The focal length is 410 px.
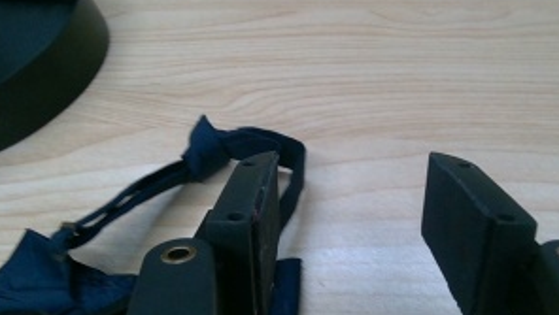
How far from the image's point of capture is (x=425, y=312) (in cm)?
13.2

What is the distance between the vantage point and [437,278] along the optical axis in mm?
138

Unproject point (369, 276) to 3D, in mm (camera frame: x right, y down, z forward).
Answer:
(32, 42, 143)

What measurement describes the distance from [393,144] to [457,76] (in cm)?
5.4

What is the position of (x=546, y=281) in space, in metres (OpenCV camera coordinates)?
(0.042, 0.020, 0.060)

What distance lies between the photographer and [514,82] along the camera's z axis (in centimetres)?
18.6

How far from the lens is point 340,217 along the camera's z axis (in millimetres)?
159

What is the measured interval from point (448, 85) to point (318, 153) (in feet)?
0.239

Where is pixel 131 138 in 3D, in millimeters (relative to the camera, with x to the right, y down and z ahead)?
(-70, -9, 204)

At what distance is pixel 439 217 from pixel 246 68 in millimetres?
153

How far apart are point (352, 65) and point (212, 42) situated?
8.3 cm

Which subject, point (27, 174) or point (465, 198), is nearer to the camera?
point (465, 198)

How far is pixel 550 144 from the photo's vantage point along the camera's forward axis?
6.40 inches

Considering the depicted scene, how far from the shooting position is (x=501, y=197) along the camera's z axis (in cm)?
7.5

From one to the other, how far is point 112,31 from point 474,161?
22.4cm

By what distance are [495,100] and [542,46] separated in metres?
0.048

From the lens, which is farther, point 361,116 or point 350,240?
point 361,116

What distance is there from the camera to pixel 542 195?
5.90 inches

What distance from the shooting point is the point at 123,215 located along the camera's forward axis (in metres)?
0.177

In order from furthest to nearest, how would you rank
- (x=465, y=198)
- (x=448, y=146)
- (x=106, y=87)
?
(x=106, y=87)
(x=448, y=146)
(x=465, y=198)

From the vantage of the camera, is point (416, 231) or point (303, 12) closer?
point (416, 231)

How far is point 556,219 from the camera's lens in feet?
0.469

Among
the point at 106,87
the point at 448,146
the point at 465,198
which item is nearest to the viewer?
the point at 465,198
